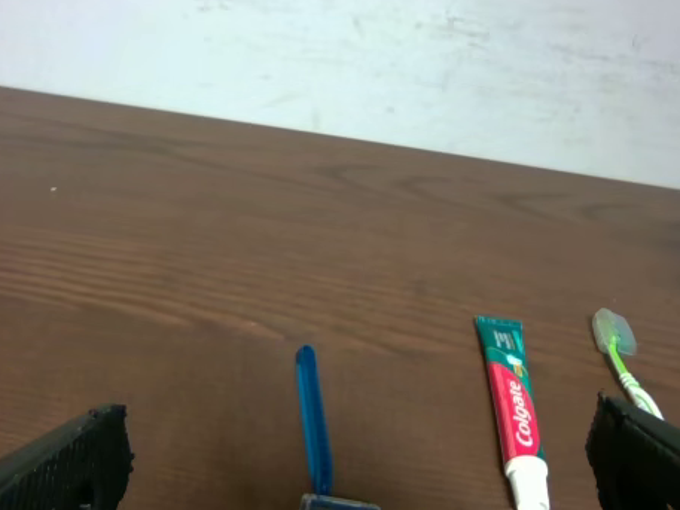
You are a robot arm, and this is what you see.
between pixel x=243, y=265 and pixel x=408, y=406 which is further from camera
pixel x=243, y=265
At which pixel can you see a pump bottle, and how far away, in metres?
The camera can't see the pump bottle from here.
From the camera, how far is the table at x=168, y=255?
The table at x=168, y=255 sits about 0.378 m away.
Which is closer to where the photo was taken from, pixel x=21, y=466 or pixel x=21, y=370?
That would be pixel x=21, y=466.
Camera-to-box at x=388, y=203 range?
I can't see the box here.
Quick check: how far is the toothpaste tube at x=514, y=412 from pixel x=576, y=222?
Approximately 0.297 m.
